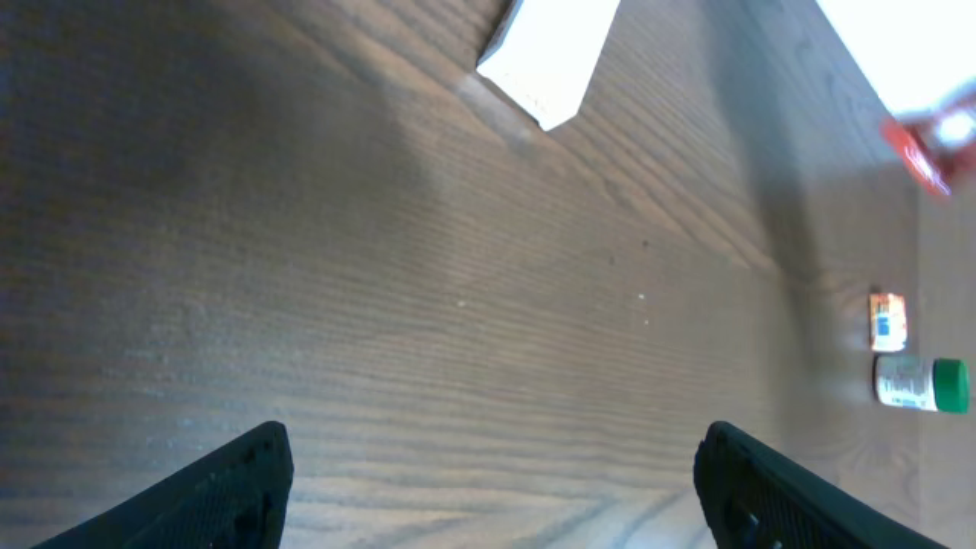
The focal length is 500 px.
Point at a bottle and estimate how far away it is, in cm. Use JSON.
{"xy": [917, 383], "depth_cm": 61.2}
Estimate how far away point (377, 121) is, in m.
0.211
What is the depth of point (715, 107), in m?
0.404
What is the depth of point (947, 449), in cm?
78.2
